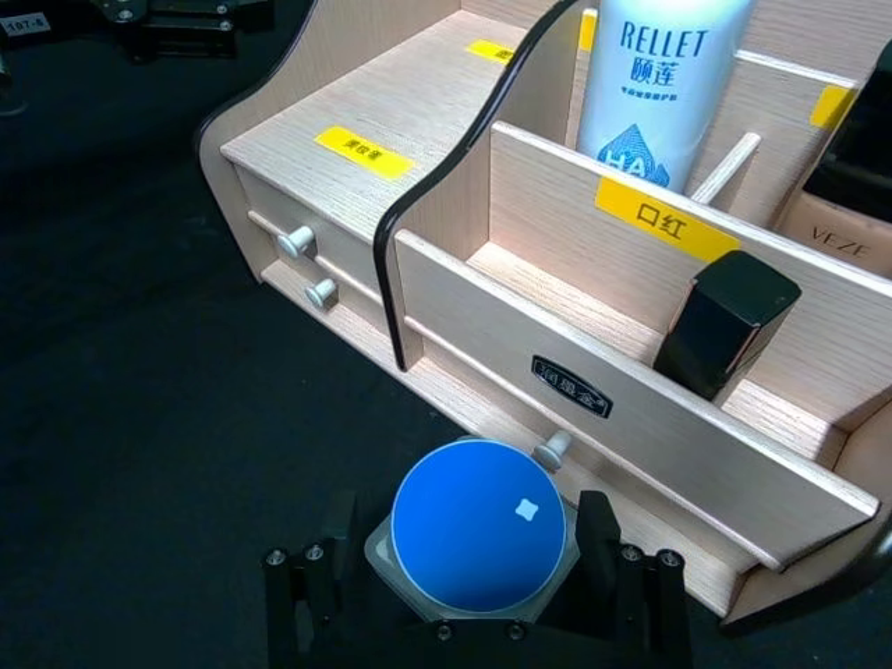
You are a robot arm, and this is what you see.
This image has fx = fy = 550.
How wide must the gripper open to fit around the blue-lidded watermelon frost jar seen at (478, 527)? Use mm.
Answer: 53mm
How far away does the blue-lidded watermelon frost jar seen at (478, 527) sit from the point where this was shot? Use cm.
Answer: 16.8cm
